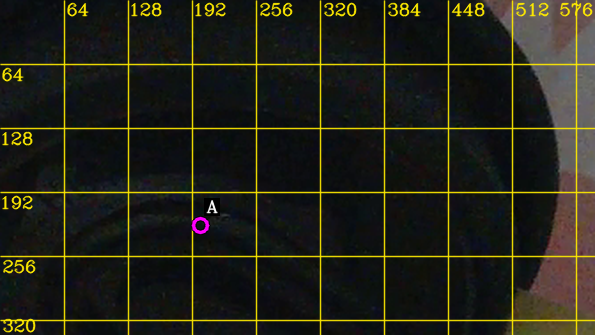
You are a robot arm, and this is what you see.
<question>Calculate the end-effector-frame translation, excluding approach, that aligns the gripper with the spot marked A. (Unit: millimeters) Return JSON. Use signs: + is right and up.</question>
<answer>{"right_mm": -1, "up_mm": 28}</answer>
